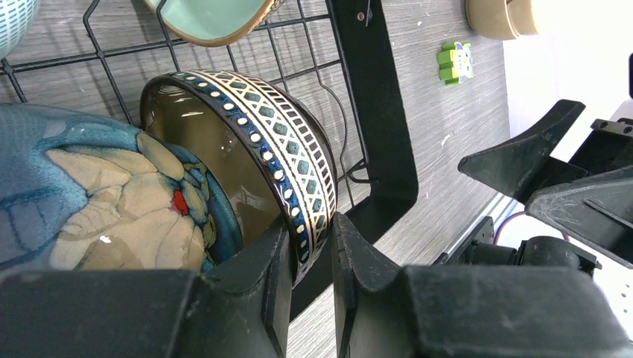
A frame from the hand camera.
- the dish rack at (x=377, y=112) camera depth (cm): 26.7
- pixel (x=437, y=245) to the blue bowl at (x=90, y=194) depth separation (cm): 34.5
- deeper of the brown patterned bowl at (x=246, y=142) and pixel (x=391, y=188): pixel (x=391, y=188)
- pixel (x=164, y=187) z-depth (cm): 12.3
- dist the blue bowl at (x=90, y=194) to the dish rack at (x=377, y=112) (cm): 21.4
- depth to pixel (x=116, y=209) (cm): 10.8
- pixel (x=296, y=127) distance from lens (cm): 12.8
